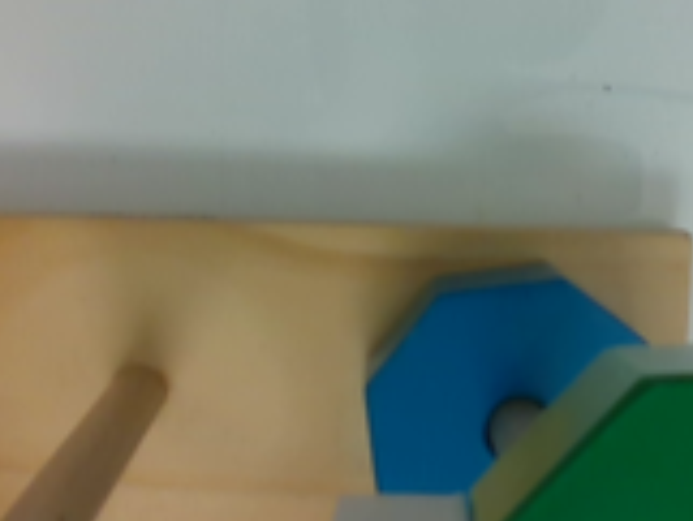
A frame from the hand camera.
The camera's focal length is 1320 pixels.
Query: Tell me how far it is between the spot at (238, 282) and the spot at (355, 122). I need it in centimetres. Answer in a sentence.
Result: Going straight from the spot at (238, 282) to the spot at (355, 122) covers 5 cm.
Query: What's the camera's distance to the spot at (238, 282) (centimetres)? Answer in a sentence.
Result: The distance between the lens and the spot at (238, 282) is 34 cm.
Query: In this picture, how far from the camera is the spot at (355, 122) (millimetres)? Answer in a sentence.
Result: In camera coordinates, the spot at (355, 122) has a depth of 347 mm.
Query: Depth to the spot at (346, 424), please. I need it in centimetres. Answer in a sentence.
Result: The spot at (346, 424) lies at roughly 34 cm from the camera.
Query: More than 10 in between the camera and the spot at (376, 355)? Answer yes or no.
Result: Yes
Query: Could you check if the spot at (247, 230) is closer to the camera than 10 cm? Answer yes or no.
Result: No
